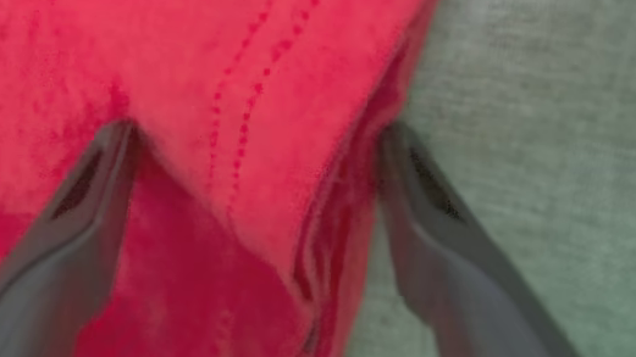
[INFO] farther object (the hem at column 313, row 37 | point column 158, row 222): point column 158, row 222
[INFO] depth of point column 231, row 44: 9 centimetres
[INFO] Euclidean point column 503, row 195–the hem at column 313, row 37: 4 centimetres
[INFO] point column 359, row 211 depth estimate: 10 centimetres
[INFO] point column 55, row 56 depth estimate: 10 centimetres
[INFO] distance point column 158, row 222 to point column 55, row 56: 4 centimetres
[INFO] measured depth of point column 515, row 255: 10 centimetres
